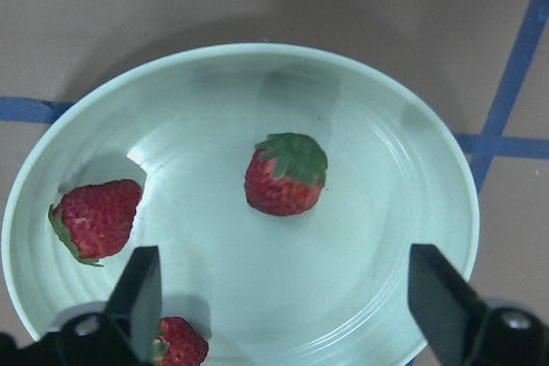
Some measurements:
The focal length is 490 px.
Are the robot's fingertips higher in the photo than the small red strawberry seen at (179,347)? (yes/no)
yes
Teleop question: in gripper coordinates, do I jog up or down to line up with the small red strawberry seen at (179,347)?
down
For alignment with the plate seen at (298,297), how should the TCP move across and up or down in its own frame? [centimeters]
right: 1.1 cm / down: 5.2 cm
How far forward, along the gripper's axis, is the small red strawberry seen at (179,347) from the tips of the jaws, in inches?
2.1 in
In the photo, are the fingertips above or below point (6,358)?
above
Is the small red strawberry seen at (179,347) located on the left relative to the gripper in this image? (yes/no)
yes
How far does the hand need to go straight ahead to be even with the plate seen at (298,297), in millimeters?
72 mm
